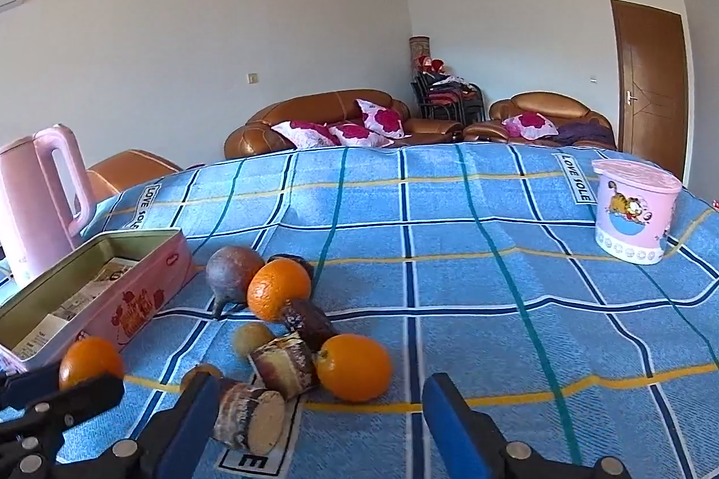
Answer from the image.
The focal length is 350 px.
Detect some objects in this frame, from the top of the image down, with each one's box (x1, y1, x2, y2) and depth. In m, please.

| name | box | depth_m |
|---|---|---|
| brown leather sofa | [224, 89, 462, 159] | 2.325 |
| brown leather sofa | [463, 92, 614, 148] | 2.532 |
| pink floral pillow | [357, 99, 405, 139] | 2.819 |
| pink floral pillow | [502, 112, 558, 140] | 2.538 |
| pink floral pillow | [272, 121, 341, 150] | 2.244 |
| pink floral pillow | [328, 121, 393, 148] | 2.458 |
| purple round vegetable | [205, 246, 264, 318] | 0.249 |
| sugarcane piece | [281, 299, 337, 353] | 0.203 |
| small brown round fruit | [232, 322, 276, 358] | 0.206 |
| sugarcane piece | [249, 333, 316, 401] | 0.173 |
| sugarcane piece | [212, 383, 285, 456] | 0.142 |

